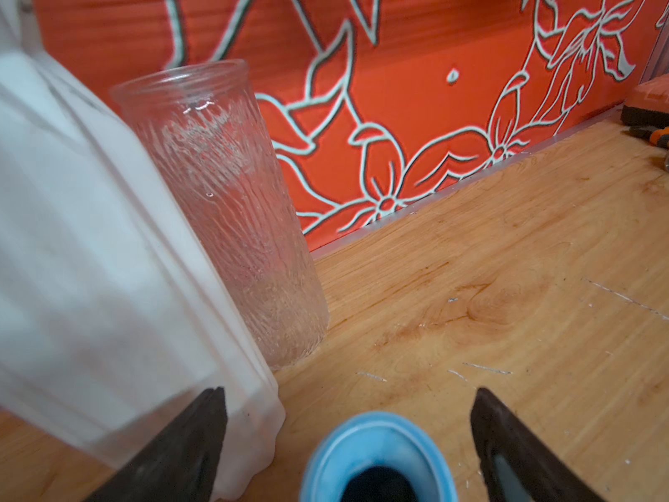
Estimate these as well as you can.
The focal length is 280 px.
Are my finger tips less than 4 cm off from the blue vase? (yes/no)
yes
